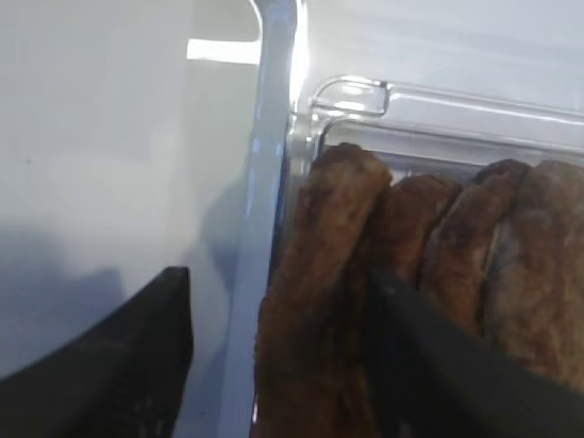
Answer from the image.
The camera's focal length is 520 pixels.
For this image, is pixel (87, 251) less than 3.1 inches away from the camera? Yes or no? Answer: No.
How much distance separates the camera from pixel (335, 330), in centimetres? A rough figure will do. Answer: 12 centimetres.
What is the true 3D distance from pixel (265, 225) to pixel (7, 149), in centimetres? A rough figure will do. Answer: 9 centimetres.
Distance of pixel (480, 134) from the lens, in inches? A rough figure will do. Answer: 8 inches.
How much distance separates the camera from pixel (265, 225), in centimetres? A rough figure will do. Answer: 19 centimetres.
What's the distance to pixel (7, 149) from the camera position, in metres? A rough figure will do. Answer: 0.17 metres.
